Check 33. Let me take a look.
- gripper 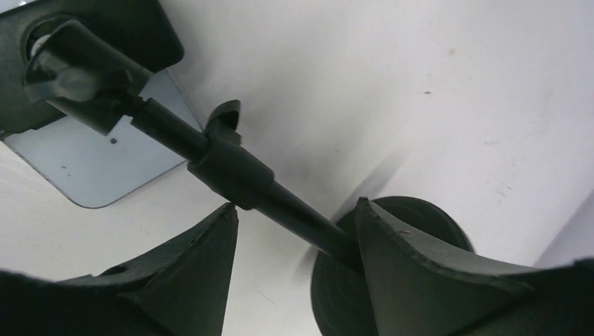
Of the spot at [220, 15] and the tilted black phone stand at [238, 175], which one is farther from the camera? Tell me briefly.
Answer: The spot at [220, 15] lies farther out.
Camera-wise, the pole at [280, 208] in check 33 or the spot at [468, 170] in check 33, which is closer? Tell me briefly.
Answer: The closer one is the pole at [280, 208] in check 33.
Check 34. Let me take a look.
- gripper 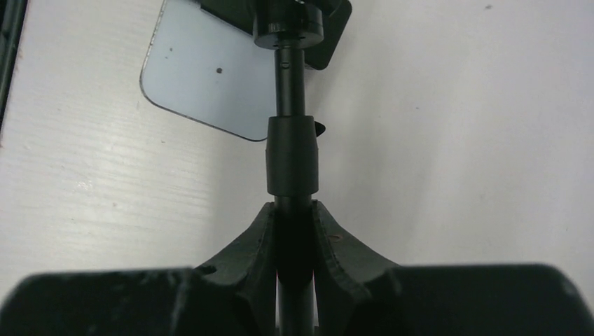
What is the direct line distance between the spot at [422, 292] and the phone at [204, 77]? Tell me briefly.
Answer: About 0.143 m apart.
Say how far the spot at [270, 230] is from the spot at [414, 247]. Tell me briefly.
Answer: I get 0.146 m.
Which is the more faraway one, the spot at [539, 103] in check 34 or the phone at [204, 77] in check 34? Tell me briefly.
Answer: My answer is the spot at [539, 103] in check 34.
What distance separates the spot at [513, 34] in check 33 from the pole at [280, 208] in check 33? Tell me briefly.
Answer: Somewhere around 0.252 m.
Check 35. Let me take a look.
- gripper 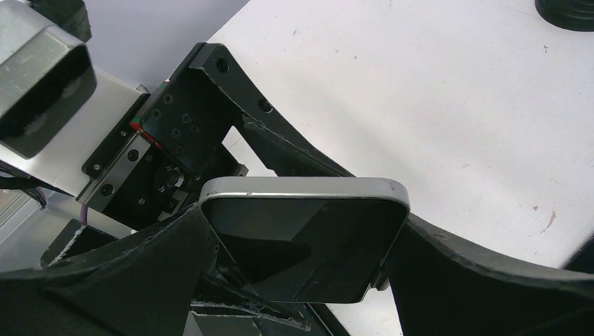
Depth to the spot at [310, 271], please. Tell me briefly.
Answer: I'd say 0.145 m.
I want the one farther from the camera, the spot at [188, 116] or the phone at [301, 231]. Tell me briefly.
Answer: That would be the spot at [188, 116].
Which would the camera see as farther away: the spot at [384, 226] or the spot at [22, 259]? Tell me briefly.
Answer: the spot at [22, 259]
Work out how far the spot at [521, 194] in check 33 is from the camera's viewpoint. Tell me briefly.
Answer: Its depth is about 0.347 m.
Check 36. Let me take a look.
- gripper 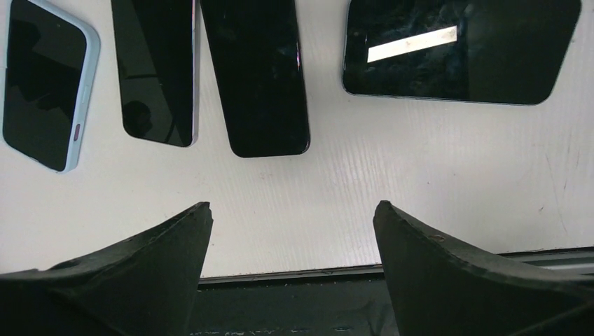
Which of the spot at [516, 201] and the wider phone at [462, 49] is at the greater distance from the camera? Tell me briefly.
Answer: That would be the spot at [516, 201].
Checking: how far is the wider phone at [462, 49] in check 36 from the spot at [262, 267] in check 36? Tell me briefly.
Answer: Roughly 0.266 m in a straight line.
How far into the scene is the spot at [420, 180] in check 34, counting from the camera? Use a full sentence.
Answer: The camera is 0.208 m from the spot at [420, 180] in check 34.
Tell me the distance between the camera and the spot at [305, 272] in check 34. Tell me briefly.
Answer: 0.118 m, roughly.
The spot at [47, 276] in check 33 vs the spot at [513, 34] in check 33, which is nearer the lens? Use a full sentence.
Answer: It looks like the spot at [47, 276] in check 33 is nearer.
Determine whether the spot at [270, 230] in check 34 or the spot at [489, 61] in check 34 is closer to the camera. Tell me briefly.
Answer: Should be the spot at [270, 230] in check 34.
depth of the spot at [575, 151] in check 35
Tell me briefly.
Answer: I'd estimate 0.315 m.
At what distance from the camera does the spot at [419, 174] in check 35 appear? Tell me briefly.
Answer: Depth: 0.363 m.
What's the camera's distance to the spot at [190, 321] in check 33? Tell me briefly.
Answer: Estimated at 0.083 m.
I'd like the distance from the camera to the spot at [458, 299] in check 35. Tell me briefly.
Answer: It's 0.075 m away.
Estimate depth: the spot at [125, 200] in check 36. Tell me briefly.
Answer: I'd estimate 0.319 m.
